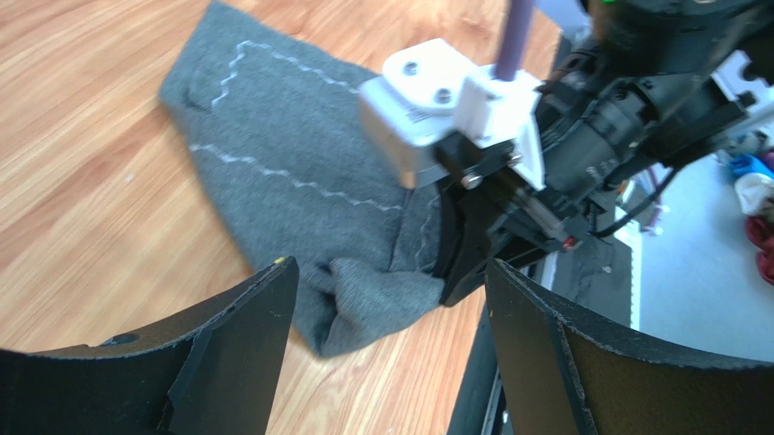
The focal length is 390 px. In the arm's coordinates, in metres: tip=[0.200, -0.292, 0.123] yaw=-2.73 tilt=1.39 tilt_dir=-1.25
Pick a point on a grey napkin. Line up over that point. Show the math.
Grey napkin: pixel (312, 203)
Going straight down, the gripper lands at: (316, 330)
Error right in the image ~ -0.012 m
Error up in the image ~ 0.086 m
Image right, in the arm's axes = (cos(yaw), sin(yaw)) = (cos(-2.73), sin(-2.73)) = (-0.916, -0.400)
Image up, in the arm's axes = (-sin(yaw), cos(yaw)) = (0.400, -0.916)
Move = error right * image right + error up * image up = -0.012 * (-0.916, -0.400) + 0.086 * (0.400, -0.916) = (0.045, -0.074) m
Target = tip + move = (0.200, -0.292) + (0.045, -0.074) = (0.245, -0.366) m
Distance to move = sqrt(0.045**2 + (-0.074)**2) = 0.087 m
Lined up already (within 0.02 m)? 0.087 >= 0.02, so no
